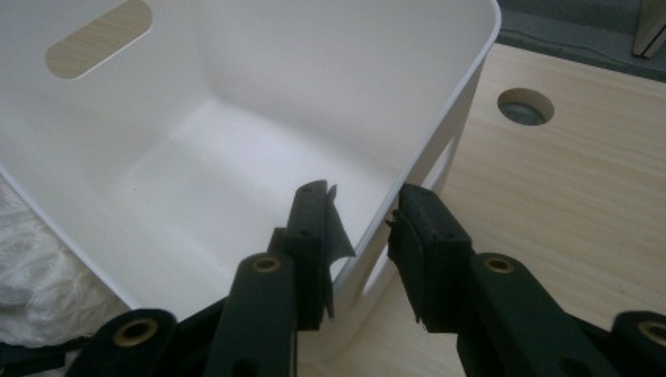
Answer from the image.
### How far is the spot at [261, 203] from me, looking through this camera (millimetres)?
That's 271 mm.

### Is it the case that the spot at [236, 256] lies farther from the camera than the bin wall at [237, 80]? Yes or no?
No

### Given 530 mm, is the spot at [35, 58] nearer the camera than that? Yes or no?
Yes

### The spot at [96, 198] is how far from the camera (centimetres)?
I'd estimate 26.6 cm.

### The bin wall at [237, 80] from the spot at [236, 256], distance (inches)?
Roughly 6.4 in in a straight line.

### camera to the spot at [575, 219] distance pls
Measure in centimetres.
Approximately 25.0 cm.

